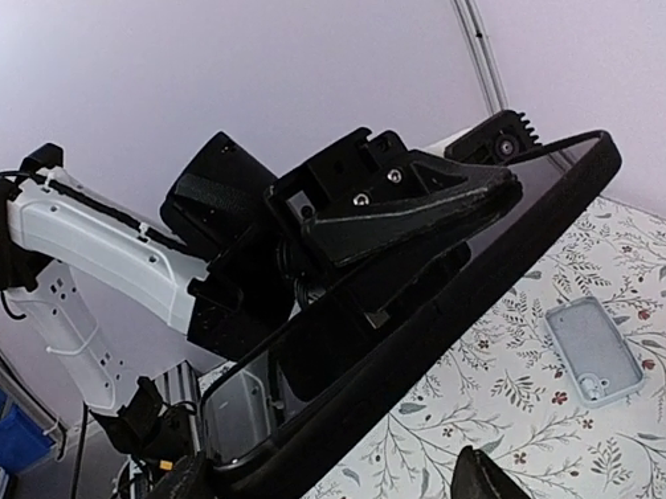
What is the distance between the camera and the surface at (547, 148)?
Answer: 14.2 centimetres
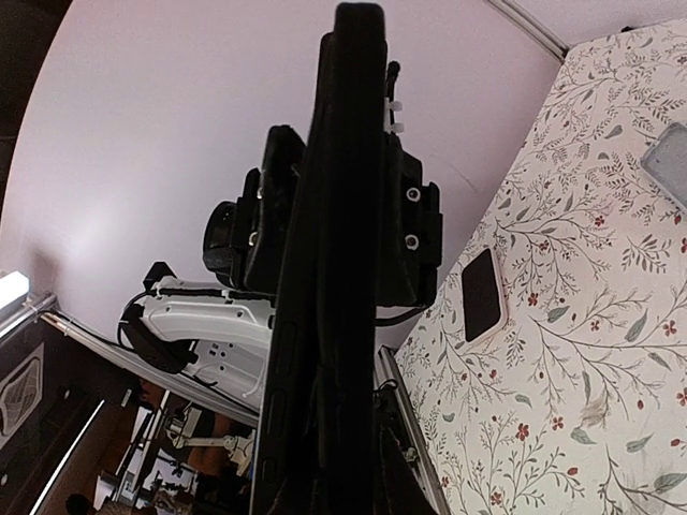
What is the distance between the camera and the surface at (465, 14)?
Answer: 56.9 centimetres
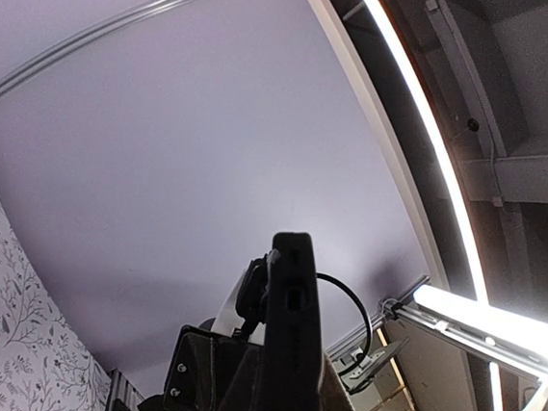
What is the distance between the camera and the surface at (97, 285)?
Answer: 67.2 centimetres
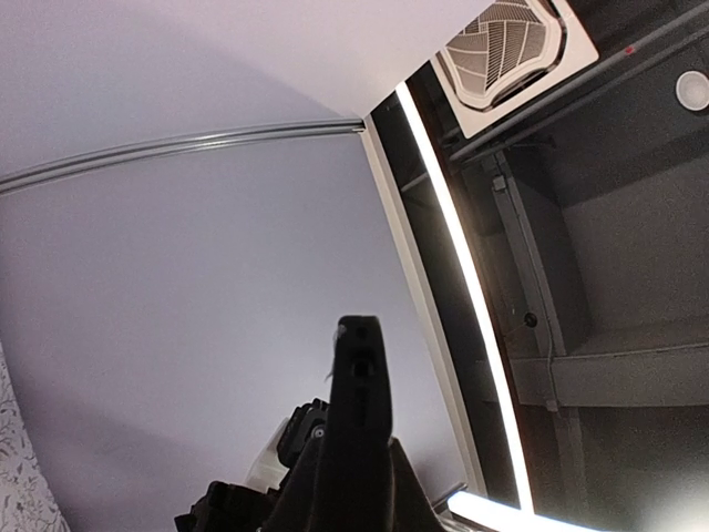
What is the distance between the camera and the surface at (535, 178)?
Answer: 238.4 centimetres
